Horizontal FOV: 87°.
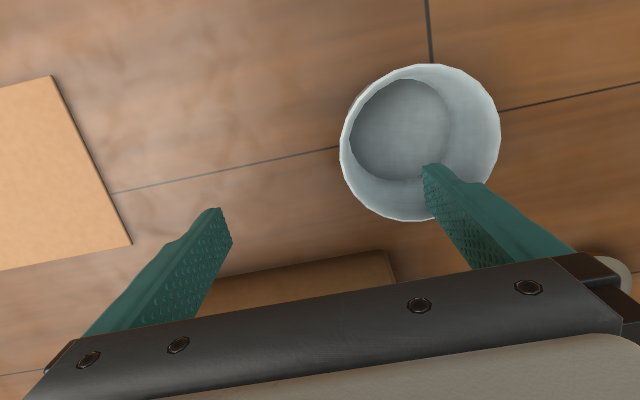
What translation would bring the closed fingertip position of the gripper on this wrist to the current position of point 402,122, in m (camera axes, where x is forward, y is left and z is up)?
(0.023, -0.050, 0.052)

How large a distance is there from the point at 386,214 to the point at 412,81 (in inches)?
3.28

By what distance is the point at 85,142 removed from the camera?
0.22 meters

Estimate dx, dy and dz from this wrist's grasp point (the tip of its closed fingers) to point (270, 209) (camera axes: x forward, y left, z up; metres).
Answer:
(0.050, 0.036, -0.003)

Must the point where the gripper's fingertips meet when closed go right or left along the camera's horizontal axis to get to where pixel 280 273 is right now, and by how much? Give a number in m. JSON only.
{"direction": "left", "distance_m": 0.030}

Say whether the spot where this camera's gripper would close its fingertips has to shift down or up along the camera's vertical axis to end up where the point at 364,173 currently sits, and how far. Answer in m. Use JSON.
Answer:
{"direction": "up", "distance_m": 0.020}

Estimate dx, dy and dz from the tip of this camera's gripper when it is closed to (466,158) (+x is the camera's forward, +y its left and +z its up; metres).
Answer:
(0.003, -0.081, 0.027)

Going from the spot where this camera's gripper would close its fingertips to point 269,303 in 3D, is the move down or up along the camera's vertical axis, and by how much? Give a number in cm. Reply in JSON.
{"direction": "down", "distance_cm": 6.2}

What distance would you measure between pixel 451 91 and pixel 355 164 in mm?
66

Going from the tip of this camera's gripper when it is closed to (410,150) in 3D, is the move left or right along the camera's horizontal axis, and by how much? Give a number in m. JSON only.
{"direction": "right", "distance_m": 0.057}

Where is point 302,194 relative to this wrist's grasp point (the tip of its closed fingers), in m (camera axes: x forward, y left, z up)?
(0.045, 0.014, 0.007)

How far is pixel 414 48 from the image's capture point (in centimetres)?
19.6

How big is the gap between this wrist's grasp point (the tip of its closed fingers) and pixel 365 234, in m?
0.07

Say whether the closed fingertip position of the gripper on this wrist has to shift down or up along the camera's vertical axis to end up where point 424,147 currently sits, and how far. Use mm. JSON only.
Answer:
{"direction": "up", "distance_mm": 37}

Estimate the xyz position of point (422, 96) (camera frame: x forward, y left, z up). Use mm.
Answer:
(203, -62, 63)

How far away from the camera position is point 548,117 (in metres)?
0.21

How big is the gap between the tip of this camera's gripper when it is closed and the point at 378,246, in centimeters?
7.8

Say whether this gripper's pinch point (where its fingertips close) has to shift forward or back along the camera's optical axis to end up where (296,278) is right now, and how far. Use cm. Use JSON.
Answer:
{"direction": "forward", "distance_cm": 4.6}

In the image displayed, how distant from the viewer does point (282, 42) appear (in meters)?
0.20

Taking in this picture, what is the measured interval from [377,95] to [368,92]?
0.05 metres
